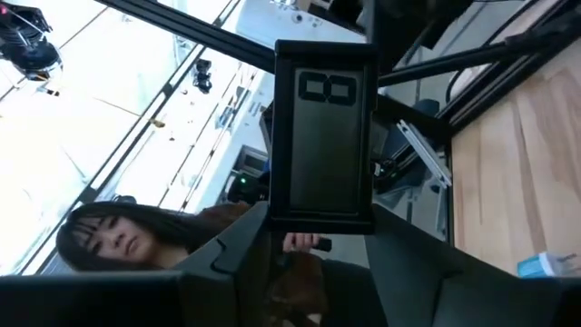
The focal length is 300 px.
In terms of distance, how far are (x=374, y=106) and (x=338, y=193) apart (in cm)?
3.0

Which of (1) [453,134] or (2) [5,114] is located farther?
(2) [5,114]

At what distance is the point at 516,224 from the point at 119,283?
45.9 centimetres

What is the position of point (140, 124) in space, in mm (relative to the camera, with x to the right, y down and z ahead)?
(-1388, -369, 2695)

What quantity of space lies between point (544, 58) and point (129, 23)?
3.308 meters

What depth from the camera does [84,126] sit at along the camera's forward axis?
2.473 m

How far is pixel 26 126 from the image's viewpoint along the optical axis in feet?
7.010

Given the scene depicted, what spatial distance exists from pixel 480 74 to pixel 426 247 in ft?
1.913

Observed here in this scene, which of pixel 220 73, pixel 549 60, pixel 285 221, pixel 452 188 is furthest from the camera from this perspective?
pixel 220 73

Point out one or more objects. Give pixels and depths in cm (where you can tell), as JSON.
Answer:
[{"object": "person", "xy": [105, 239]}, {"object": "flat black rectangular block", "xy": [323, 141], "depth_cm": 9.6}]

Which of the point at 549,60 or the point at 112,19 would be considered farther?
the point at 112,19

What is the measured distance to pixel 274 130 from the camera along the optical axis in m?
0.094

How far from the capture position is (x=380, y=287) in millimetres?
88

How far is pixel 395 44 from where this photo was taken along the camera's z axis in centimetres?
16.7

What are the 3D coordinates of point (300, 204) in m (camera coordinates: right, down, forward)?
(0.003, 0.013, 0.099)

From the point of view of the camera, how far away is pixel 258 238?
77 millimetres

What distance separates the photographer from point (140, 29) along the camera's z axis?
2.896 m

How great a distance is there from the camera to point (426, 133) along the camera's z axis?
1.927 ft
